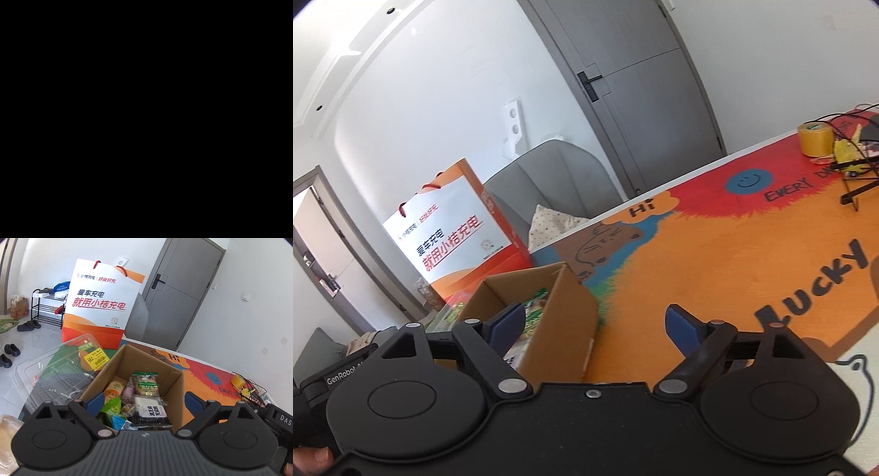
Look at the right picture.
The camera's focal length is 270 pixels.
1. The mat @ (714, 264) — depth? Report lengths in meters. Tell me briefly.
About 0.328 m from the camera.
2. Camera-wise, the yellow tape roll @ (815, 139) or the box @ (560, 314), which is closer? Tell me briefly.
That's the box.
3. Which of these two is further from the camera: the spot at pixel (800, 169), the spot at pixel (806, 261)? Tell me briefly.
The spot at pixel (800, 169), by depth.
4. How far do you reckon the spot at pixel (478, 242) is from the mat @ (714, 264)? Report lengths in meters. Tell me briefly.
0.404 m
